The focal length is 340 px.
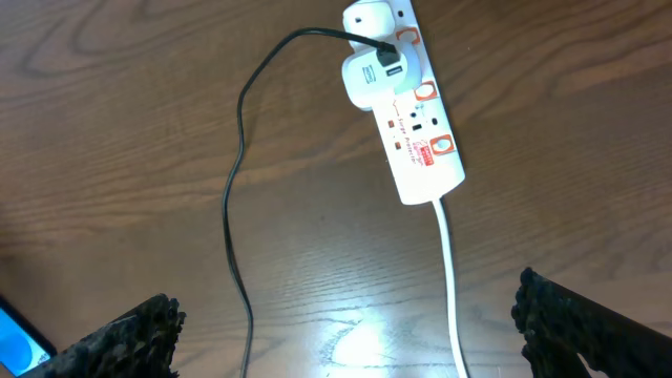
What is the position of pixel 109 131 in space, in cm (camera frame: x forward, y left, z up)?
(43.7, 28.9, 7.2)

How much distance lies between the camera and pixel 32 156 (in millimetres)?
470

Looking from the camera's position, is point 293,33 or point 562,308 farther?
point 293,33

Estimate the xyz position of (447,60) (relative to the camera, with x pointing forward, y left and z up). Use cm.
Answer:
(34.0, -11.5, 12.7)

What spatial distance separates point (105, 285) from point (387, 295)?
14.79 inches

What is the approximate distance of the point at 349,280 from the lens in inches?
14.81

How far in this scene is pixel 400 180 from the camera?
332mm

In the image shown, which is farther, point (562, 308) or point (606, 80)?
point (606, 80)

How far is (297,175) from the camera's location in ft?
1.255

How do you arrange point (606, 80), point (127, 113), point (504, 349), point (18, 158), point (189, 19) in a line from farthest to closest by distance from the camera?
point (18, 158) → point (127, 113) → point (189, 19) → point (504, 349) → point (606, 80)

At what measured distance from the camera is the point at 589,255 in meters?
0.321

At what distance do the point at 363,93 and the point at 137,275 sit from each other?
372 mm

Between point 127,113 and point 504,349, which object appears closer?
point 504,349

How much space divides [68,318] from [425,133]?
0.536 m

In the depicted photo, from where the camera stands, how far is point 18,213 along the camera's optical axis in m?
0.482

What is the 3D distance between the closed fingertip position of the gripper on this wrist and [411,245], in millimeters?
277

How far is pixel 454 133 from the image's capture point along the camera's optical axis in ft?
1.123

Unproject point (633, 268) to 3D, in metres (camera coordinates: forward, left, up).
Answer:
(0.313, -0.279, -0.075)

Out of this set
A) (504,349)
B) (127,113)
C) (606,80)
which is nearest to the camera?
(606,80)

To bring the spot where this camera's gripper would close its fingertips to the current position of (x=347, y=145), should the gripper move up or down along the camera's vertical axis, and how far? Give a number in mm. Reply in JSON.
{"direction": "up", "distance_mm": 80}

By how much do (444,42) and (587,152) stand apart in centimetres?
17.1

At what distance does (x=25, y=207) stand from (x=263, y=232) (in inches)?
14.34

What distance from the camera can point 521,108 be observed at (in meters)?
0.328

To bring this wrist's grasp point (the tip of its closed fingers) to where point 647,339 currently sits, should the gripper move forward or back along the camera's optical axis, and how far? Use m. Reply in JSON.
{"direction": "back", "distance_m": 0.038}

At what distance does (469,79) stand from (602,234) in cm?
19.3

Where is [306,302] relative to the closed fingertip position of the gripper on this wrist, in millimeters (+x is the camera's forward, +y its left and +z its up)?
(294, 30, -97)

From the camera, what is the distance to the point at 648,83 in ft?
0.997
